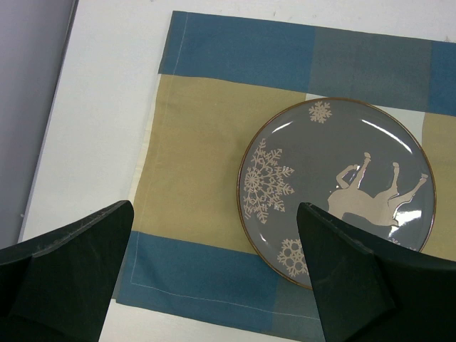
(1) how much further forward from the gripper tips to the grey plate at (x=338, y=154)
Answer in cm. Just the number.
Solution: 13.8
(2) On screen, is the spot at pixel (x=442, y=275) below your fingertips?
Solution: yes
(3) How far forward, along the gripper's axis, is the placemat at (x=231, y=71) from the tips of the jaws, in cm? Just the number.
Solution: 23.1
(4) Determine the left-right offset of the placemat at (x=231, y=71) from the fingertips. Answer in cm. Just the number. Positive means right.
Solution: 1.2
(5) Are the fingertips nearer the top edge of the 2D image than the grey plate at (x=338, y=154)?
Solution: no
